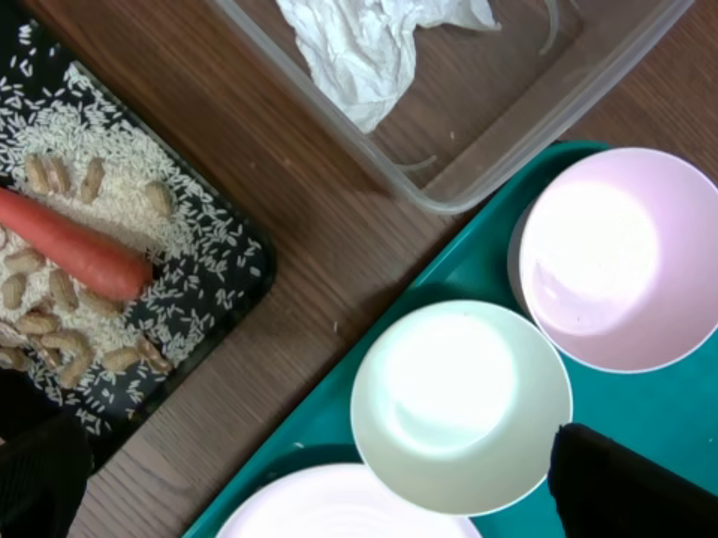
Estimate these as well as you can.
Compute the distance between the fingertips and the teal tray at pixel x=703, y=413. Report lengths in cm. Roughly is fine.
33 centimetres
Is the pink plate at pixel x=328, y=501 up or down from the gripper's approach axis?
down
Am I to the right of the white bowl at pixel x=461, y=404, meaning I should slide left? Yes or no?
no
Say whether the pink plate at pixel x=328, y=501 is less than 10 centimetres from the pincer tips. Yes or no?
no
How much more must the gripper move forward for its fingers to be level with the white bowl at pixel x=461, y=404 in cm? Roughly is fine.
16 centimetres
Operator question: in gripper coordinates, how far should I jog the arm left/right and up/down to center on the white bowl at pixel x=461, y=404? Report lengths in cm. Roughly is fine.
9 centimetres to the right / 13 centimetres down
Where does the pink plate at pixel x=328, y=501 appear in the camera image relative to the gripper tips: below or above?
below
